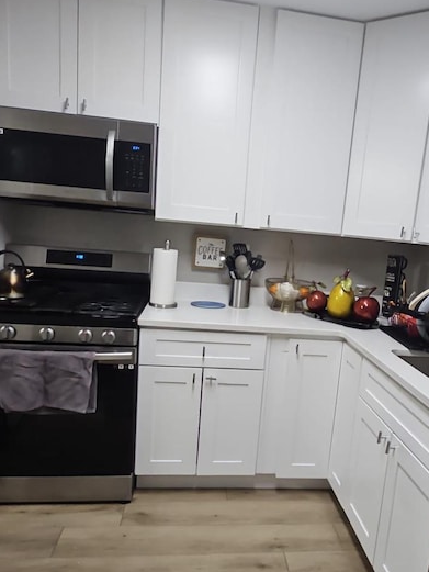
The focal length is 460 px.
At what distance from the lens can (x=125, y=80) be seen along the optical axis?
7.92 ft

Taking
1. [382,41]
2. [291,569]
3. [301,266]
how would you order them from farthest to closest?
[301,266] → [382,41] → [291,569]

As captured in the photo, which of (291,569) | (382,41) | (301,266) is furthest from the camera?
(301,266)

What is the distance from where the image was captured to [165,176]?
2.47 meters

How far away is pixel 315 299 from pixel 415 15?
149 centimetres

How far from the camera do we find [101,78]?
2.41 metres

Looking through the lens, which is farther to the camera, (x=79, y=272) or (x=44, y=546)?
(x=79, y=272)

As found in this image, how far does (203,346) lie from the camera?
7.48 ft

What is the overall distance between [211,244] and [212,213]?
0.32 m

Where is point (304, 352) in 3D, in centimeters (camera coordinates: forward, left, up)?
(231, -47, -35)

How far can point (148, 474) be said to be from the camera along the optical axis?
238 cm

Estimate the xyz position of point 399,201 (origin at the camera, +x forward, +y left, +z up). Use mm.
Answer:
(2358, -982, 444)

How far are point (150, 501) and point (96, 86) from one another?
6.90ft

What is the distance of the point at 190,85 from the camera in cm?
243

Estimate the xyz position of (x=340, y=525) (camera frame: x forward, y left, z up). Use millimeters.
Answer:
(2167, -631, -1196)

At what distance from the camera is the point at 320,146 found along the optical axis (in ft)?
8.09

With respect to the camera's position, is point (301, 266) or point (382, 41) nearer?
point (382, 41)

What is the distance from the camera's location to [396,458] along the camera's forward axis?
1.60 metres

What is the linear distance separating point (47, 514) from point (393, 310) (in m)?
2.08

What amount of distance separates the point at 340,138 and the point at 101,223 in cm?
144

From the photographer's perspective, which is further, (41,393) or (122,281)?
(122,281)

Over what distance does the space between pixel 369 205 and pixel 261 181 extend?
60 centimetres

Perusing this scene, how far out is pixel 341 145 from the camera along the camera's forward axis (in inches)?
97.1
